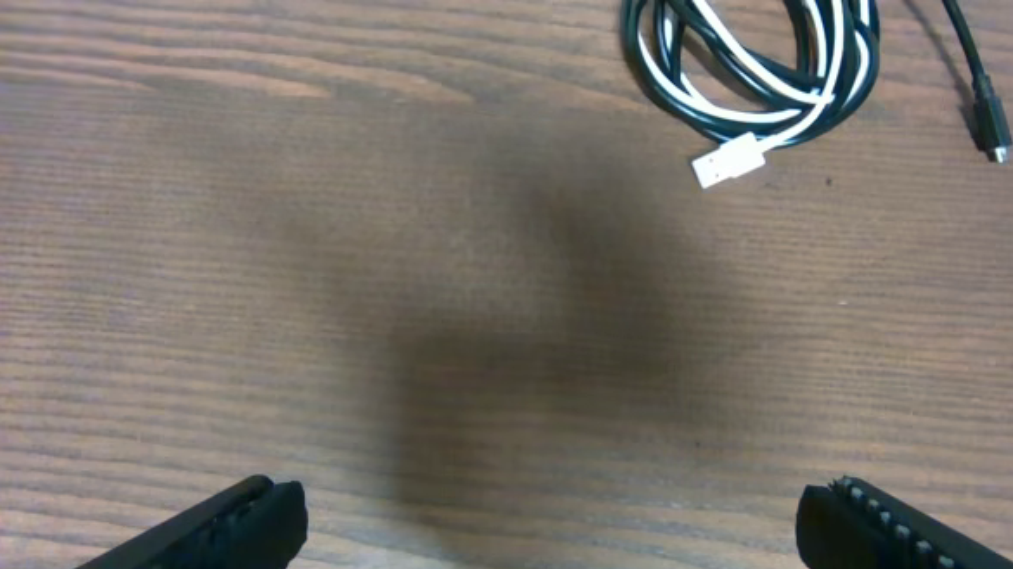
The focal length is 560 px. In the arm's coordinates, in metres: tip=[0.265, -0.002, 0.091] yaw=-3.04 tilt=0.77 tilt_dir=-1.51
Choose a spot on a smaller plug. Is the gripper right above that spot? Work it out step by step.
Smaller plug: at (993, 130)
Spot straight below the gripper: (542, 502)
Gap right in the image ~ 0.184 m
Gap up in the image ~ 0.146 m
Image right, in the arm's axes = (cos(yaw), sin(yaw)) = (cos(-3.04), sin(-3.04)) = (-0.995, -0.101)
Image up, in the arm's axes = (-sin(yaw), cos(yaw)) = (0.101, -0.995)
Move = gap right * image right + gap up * image up = 0.184 * (-0.995, -0.101) + 0.146 * (0.101, -0.995) = (-0.168, -0.164) m
Goal = tip + move = (0.265, -0.002) + (-0.168, -0.164) = (0.097, -0.166) m
Distance to move = sqrt((-0.168)**2 + (-0.164)**2) = 0.235 m
Lined up (within 0.02 m)? 0.235 >= 0.02, so no
